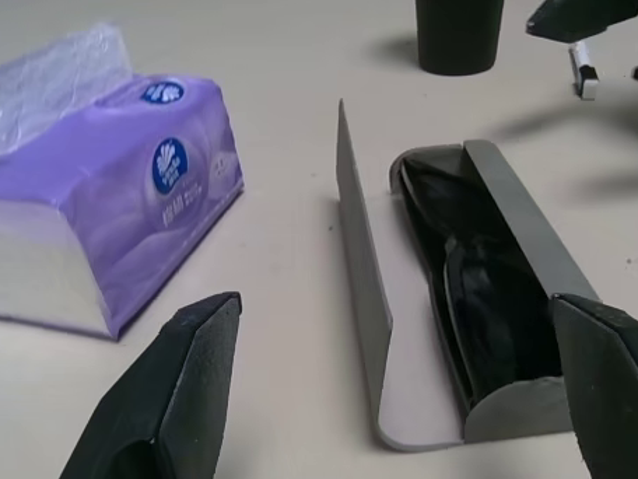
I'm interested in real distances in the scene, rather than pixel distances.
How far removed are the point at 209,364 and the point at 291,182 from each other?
21.4 centimetres

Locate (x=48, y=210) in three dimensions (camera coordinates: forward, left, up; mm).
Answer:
(190, 90, 9)

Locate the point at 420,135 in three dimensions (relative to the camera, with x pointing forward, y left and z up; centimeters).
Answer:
(34.5, -6.4, 6.5)

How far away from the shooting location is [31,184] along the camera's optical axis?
197 mm

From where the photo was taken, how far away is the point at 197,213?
26.1 cm

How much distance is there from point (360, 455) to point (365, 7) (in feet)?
1.864

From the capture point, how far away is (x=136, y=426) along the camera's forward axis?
80mm

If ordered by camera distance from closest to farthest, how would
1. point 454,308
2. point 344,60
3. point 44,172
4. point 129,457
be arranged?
point 129,457, point 454,308, point 44,172, point 344,60

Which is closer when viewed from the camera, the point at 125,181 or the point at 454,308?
the point at 454,308

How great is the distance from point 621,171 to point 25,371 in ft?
0.961

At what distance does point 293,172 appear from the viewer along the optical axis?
32.0cm

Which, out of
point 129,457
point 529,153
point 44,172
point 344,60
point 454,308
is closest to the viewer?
point 129,457

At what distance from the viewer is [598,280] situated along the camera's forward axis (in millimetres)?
215

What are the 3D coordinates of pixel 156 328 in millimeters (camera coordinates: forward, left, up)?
(224, 65, -36)

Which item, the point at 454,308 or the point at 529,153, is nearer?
the point at 454,308

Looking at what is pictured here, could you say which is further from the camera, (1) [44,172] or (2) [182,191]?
(2) [182,191]

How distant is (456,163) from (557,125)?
0.390 ft

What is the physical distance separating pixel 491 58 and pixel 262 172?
0.219 m

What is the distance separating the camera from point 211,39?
576mm

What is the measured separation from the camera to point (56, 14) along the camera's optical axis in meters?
0.744

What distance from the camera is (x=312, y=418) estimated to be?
17.8 centimetres

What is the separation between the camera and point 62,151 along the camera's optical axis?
216 mm

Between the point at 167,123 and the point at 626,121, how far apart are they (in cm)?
27.0
